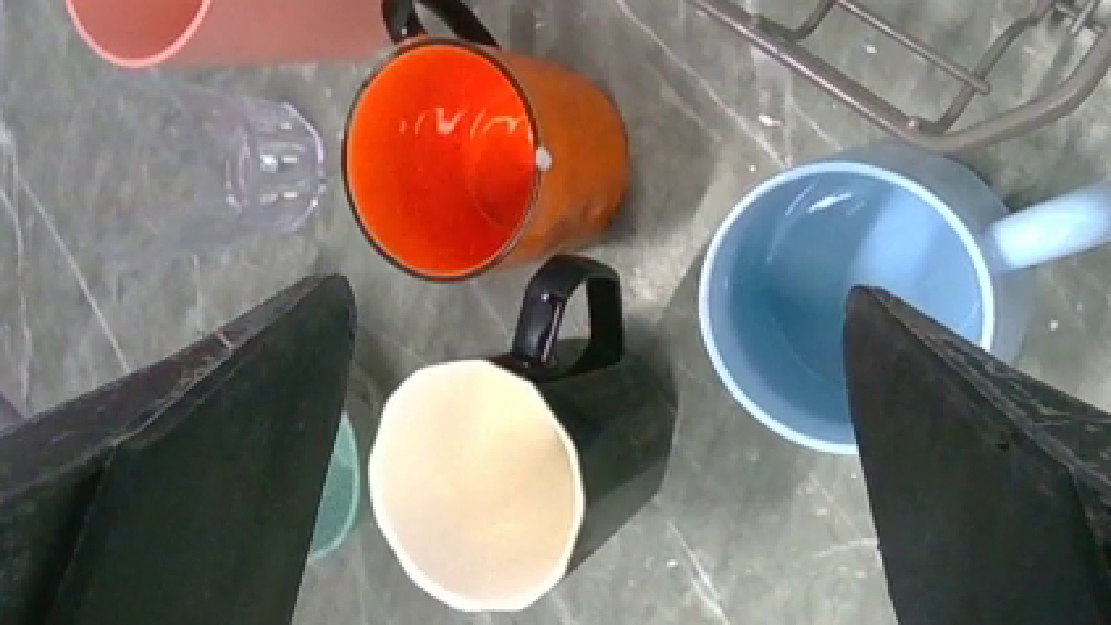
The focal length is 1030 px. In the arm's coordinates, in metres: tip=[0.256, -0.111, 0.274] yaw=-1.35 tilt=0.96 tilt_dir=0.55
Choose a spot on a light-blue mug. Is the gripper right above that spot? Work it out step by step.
Light-blue mug: at (902, 221)
Spot straight below the gripper: (909, 238)
Gap right in the picture ≈ -0.002 m
Gap up in the picture ≈ 0.006 m
Picture right, in the arm's axes = (cos(yaw), sin(yaw)) = (cos(-1.35), sin(-1.35)) = (0.219, -0.976)
Picture up, in the arm's axes = (-sin(yaw), cos(yaw)) = (0.976, 0.219)
Move = gap right × picture right + gap up × picture up = -0.002 × (0.219, -0.976) + 0.006 × (0.976, 0.219) = (0.005, 0.003) m
New position = tip + move = (0.256, -0.111) + (0.005, 0.003) = (0.261, -0.108) m
Length of the move = √(0.005² + 0.003²) = 0.006 m
Lined up (within 0.02 m)? 0.006 < 0.02, so yes
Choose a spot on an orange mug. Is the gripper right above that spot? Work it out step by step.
Orange mug: at (487, 156)
Spot straight below the gripper: (909, 238)
Gap right in the picture ≈ -0.180 m
Gap up in the picture ≈ 0.033 m
Picture right, in the arm's axes = (cos(yaw), sin(yaw)) = (cos(-1.35), sin(-1.35)) = (0.219, -0.976)
Picture up, in the arm's axes = (-sin(yaw), cos(yaw)) = (0.976, 0.219)
Move = gap right × picture right + gap up × picture up = -0.180 × (0.219, -0.976) + 0.033 × (0.976, 0.219) = (-0.007, 0.183) m
New position = tip + move = (0.256, -0.111) + (-0.007, 0.183) = (0.249, 0.072) m
Length of the move = √((-0.007)² + 0.183²) = 0.183 m
Lined up (within 0.02 m)? 0.183 ≥ 0.02, so no
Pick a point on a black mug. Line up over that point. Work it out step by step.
Black mug: at (510, 460)
Spot straight below the gripper: (909, 238)
Gap right in the picture ≈ -0.123 m
Gap up in the picture ≈ -0.077 m
Picture right, in the arm's axes = (cos(yaw), sin(yaw)) = (cos(-1.35), sin(-1.35)) = (0.219, -0.976)
Picture up, in the arm's axes = (-sin(yaw), cos(yaw)) = (0.976, 0.219)
Move = gap right × picture right + gap up × picture up = -0.123 × (0.219, -0.976) + (-0.077) × (0.976, 0.219) = (-0.102, 0.103) m
New position = tip + move = (0.256, -0.111) + (-0.102, 0.103) = (0.154, -0.008) m
Length of the move = √((-0.102)² + 0.103²) = 0.145 m
Lined up before the move (within 0.02 m)? 0.145 ≥ 0.02, so no
